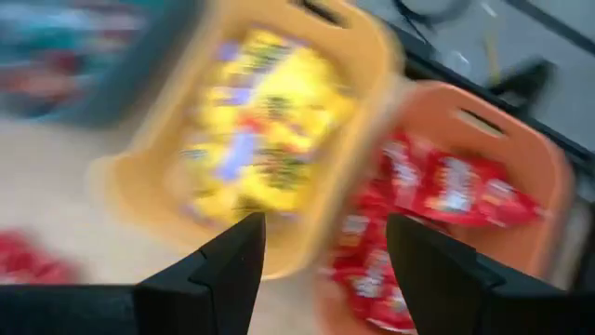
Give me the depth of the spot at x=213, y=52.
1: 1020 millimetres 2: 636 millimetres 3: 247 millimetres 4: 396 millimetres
3
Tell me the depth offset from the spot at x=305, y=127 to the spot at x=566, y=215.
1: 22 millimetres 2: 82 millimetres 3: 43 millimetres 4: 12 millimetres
3
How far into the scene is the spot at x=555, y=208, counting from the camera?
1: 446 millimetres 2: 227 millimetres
2
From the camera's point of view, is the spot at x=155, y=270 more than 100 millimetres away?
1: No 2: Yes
2
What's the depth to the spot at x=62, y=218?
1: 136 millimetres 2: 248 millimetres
2
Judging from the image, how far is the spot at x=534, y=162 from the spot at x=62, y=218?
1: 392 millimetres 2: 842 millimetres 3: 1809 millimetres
1
